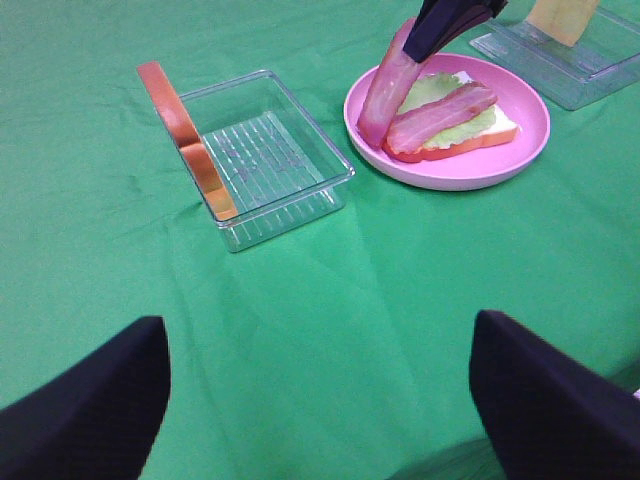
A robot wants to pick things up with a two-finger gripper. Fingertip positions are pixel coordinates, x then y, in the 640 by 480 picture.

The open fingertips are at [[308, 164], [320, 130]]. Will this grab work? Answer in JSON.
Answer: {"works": false, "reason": "slips"}

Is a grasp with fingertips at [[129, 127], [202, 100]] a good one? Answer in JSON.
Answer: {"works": true}

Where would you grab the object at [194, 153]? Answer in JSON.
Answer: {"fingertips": [[291, 155], [337, 138]]}

